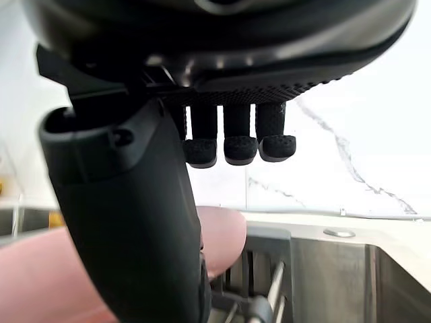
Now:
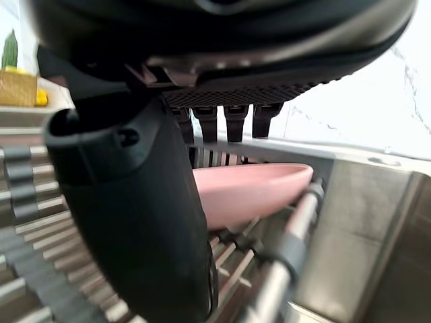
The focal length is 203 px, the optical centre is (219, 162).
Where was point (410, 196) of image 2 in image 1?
[372, 272]
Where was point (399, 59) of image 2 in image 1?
[328, 132]
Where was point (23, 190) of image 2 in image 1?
out of view
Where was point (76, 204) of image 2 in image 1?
on the gripper
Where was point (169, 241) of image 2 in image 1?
on the gripper
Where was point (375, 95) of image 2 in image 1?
[317, 163]
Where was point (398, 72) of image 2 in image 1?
[330, 142]
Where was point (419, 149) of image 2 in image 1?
[371, 208]
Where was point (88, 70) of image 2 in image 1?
on the gripper
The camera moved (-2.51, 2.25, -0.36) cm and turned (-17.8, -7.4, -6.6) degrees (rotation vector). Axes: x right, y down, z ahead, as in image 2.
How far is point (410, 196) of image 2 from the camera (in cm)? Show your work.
Same point in image 1: (372, 272)
Lens distortion: small
Without the rotation = (372, 272) rotated by (17.8, 7.4, 6.6) degrees = (384, 224)
Parallax in y = 224 − 196 = 28 px
Pixels from centre = 224 − 162 = 62 px
Depth = (focal length × move down − pixels from centre × move ahead) ÷ parallax = (203 × 2.25 − 62 × (-0.36)) ÷ 28 = (456.75 − (-22.32)) ÷ 28 = 479.07 ÷ 28 = 17.1 cm
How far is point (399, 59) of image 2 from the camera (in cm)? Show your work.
Same point in image 1: (328, 132)
Lens distortion: small
Without the rotation = (328, 132) rotated by (17.8, 7.4, 6.6) degrees = (385, 74)
Parallax in y = 74 − 59 = 15 px
Pixels from centre = 74 − 162 = -88 px
Depth = (focal length × move down − pixels from centre × move ahead) ÷ parallax = (203 × 2.25 − (-88) × (-0.36)) ÷ 15 = (456.75 − 31.68) ÷ 15 = 425.07 ÷ 15 = 28.3 cm
